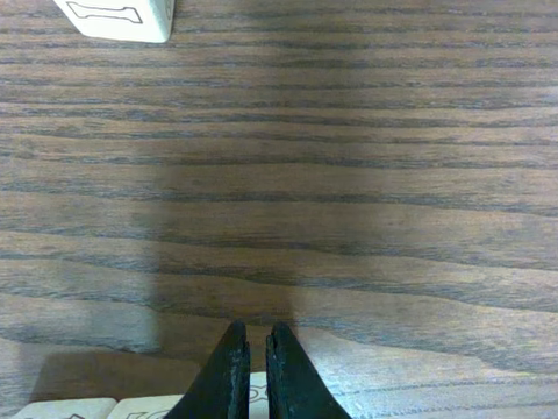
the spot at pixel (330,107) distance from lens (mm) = 126
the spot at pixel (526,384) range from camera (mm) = 129
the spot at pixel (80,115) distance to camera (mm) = 119
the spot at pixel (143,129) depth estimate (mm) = 121
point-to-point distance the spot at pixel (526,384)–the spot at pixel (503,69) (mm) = 106
